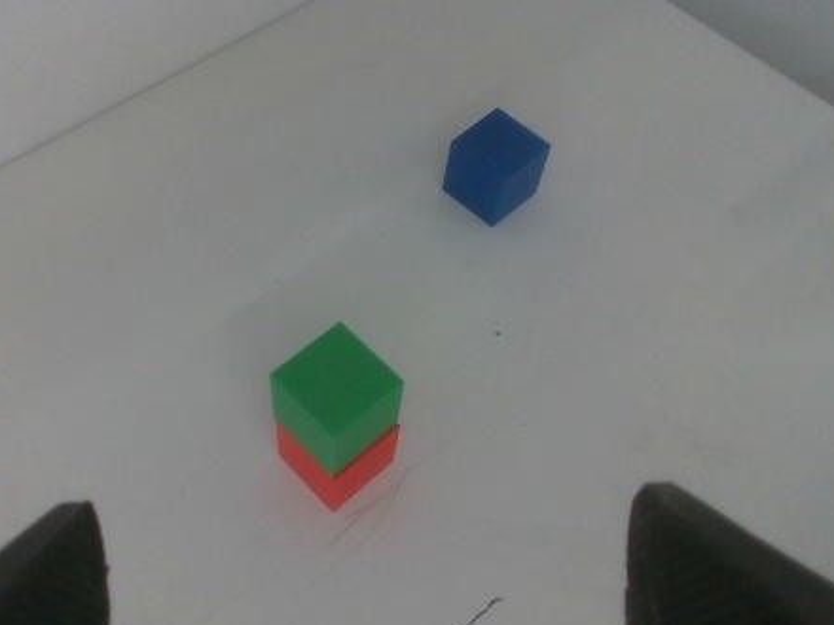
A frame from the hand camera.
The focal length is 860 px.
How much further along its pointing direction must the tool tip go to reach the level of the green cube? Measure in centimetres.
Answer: 29.5 centimeters.
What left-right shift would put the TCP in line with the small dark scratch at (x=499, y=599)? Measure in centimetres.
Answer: 8.4 centimeters right.
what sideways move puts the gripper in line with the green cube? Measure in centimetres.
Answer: 0.7 centimeters left.
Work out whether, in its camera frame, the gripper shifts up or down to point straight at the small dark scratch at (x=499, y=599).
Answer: Down.
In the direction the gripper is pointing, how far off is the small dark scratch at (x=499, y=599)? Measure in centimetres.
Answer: 30.0 centimeters.
